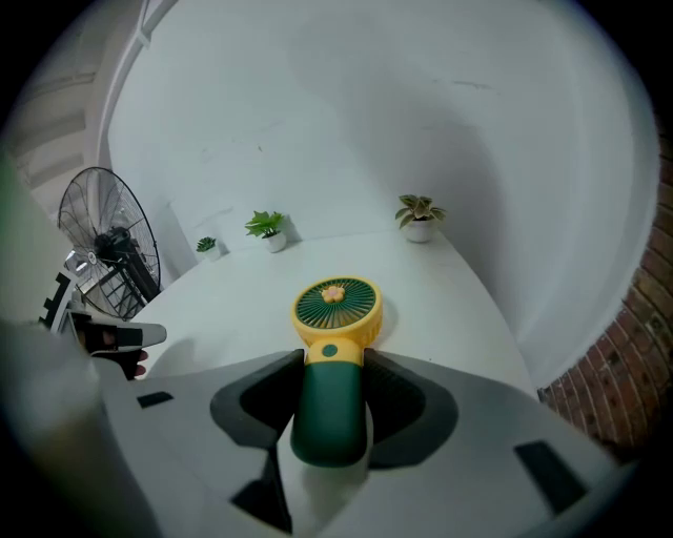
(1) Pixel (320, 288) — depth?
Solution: approx. 130 mm
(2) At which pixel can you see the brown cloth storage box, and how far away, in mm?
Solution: I can't find the brown cloth storage box in this picture.
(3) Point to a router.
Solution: I don't see a router.
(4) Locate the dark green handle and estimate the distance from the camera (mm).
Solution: (329, 406), 59 mm
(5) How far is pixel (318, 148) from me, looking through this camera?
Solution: approx. 276 mm
